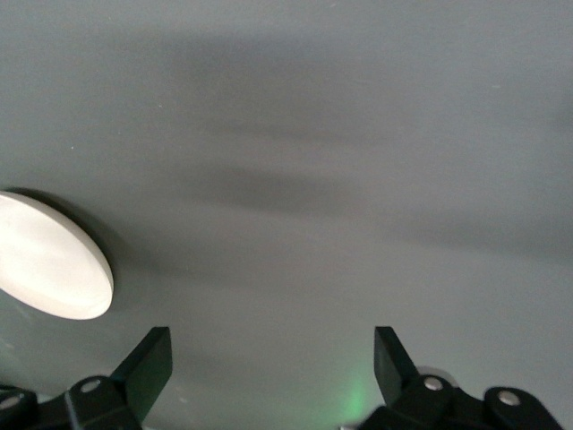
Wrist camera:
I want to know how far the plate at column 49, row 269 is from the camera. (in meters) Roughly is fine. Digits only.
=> 0.43
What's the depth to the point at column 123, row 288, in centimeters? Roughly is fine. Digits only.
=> 43
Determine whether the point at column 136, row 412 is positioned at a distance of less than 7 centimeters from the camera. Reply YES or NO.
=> NO
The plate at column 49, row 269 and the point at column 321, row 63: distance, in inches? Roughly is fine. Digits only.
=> 16
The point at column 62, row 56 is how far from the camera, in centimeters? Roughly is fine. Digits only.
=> 27
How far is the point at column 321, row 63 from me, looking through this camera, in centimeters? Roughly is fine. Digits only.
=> 23
